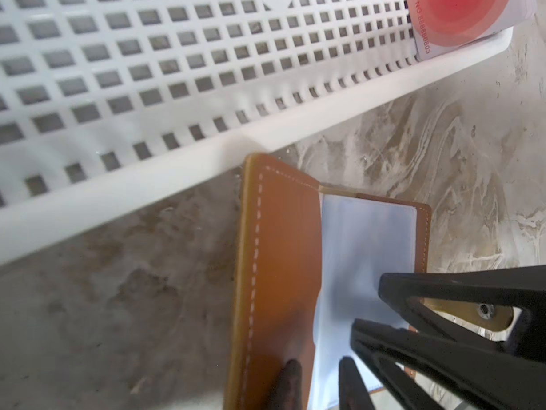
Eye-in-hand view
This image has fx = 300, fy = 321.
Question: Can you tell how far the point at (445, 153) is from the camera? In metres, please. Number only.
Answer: 0.20

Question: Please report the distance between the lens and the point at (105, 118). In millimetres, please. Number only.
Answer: 105

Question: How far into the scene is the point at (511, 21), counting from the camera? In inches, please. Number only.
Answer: 5

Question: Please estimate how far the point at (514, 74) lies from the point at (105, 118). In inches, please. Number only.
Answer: 13

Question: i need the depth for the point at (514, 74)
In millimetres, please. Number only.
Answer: 244

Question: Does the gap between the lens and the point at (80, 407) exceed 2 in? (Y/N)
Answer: Y.

